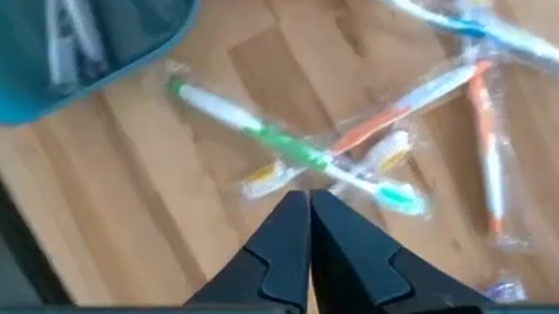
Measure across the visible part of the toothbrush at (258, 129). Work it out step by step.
True span ≈ 19.4 cm
Edge pixels: (169, 88), (423, 207)
Span in the image = √((423 - 169)² + (207 - 88)²) = 280 px
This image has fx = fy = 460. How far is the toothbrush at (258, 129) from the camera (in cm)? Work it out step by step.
Depth = focal length × true span / span in the image = 460 × 19.4 / 280 = 31.9 cm
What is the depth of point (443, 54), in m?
0.31
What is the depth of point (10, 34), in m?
0.30
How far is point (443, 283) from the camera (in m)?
0.06
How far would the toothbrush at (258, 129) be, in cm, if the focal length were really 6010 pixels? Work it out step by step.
Depth = focal length × true span / span in the image = 6010 × 19.4 / 280 = 416.4 cm
